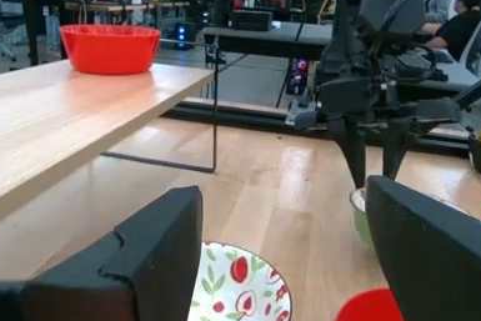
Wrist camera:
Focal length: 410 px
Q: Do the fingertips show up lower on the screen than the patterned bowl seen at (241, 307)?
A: No
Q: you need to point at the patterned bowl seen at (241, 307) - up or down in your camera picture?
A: Down
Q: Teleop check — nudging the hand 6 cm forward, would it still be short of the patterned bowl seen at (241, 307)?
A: Yes
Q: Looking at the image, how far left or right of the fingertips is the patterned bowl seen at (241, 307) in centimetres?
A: Left 1.2 cm
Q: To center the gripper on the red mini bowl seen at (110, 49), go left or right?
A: Left
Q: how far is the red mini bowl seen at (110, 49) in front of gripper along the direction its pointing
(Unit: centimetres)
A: 34.6 cm
